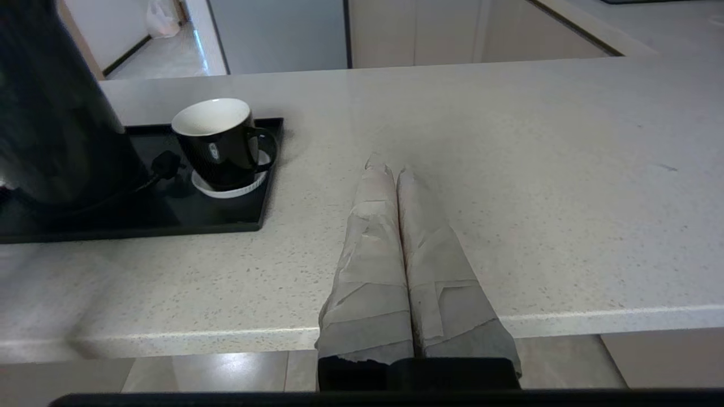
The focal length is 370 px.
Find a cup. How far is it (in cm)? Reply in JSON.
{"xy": [212, 126], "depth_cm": 43.5}
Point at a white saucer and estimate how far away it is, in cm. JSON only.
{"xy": [202, 185], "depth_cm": 44.9}
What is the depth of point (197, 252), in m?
0.384
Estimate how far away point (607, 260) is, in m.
0.365
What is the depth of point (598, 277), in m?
0.351
